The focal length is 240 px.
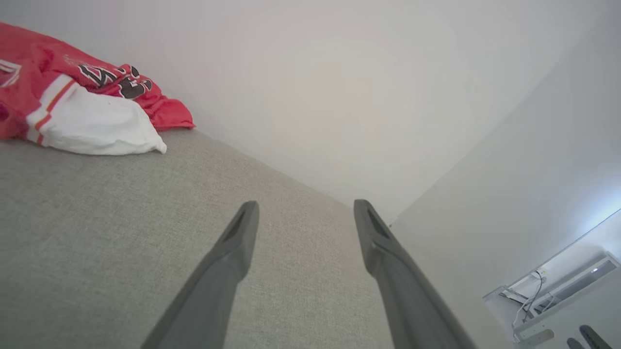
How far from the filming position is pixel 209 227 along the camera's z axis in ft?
0.82

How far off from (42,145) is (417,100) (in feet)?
2.20

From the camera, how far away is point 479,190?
78.7 centimetres

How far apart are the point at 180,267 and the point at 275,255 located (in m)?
0.10

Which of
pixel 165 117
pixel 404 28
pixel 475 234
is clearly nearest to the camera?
pixel 165 117

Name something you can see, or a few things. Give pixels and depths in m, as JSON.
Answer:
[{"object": "red jersey shirt", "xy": [73, 106], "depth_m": 0.234}]

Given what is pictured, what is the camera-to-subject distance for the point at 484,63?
0.57m

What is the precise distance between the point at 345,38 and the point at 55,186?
0.52 meters

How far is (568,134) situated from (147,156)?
1.09 metres

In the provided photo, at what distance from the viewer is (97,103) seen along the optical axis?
0.831 feet

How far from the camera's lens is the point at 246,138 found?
0.60 metres

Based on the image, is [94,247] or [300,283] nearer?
[94,247]

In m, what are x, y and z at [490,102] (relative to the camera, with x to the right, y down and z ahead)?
(0.484, -0.176, 0.624)

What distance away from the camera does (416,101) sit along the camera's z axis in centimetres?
60.3

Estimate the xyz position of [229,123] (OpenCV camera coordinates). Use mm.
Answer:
(-194, -106, 579)

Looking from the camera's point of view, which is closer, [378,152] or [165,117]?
[165,117]

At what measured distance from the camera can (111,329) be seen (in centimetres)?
15.0

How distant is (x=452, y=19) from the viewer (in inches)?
20.04
